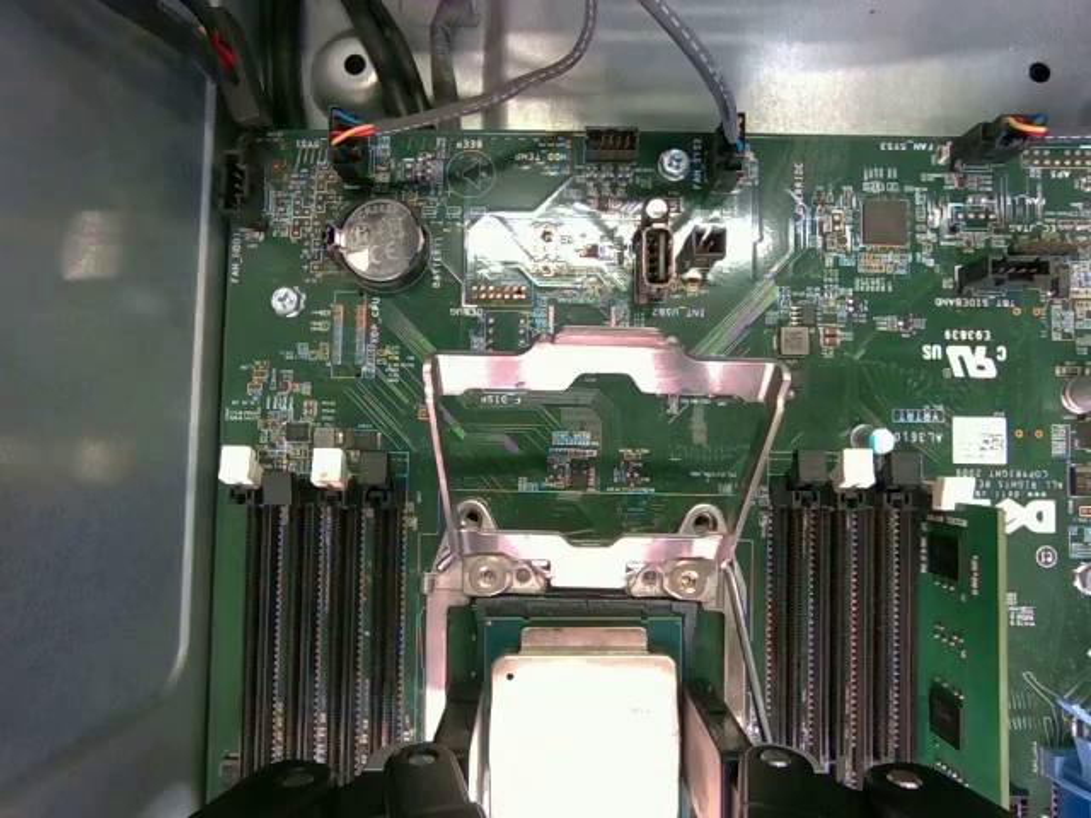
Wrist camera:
How wide must the gripper open to fit around the white rectangular sticker at (979, 438)? I need it in cm. Digits only. 1.3
Camera distance of the white rectangular sticker at (979, 438)? I need it in cm. Digits only. 16.1
